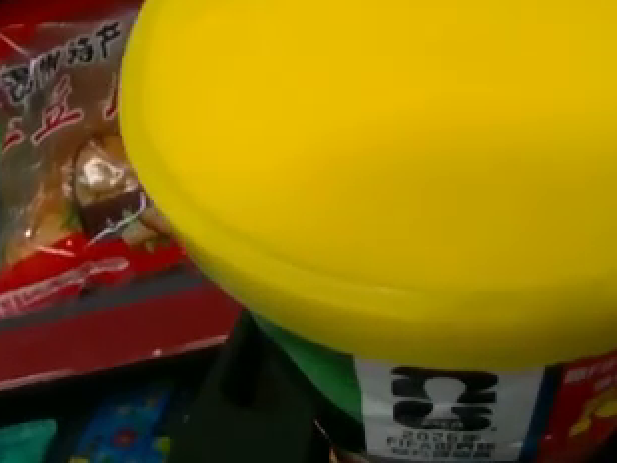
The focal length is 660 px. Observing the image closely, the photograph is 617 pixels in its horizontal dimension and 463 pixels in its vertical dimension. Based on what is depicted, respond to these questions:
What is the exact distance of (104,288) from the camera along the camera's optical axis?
0.44 metres

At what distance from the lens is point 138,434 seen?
2.848 feet

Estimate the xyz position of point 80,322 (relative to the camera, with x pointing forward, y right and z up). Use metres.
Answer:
(0.432, -0.142, -0.057)

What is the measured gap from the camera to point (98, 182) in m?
0.44

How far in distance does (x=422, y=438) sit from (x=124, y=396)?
0.92 metres

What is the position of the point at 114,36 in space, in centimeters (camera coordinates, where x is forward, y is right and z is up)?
(47.6, -13.4, 13.7)

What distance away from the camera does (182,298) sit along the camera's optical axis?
408 mm

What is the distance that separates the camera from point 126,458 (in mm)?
843

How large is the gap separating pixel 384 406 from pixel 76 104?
0.44 m

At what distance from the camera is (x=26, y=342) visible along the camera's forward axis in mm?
449

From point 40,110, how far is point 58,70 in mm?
31

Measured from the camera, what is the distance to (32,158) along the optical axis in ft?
1.55

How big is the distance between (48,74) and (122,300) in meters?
0.18

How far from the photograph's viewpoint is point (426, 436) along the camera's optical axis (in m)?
0.07

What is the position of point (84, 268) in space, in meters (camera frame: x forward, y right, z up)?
(0.437, -0.141, -0.024)

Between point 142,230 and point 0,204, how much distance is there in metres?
0.13

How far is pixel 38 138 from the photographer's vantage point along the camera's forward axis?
1.550ft

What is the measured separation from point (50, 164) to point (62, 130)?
0.080 feet
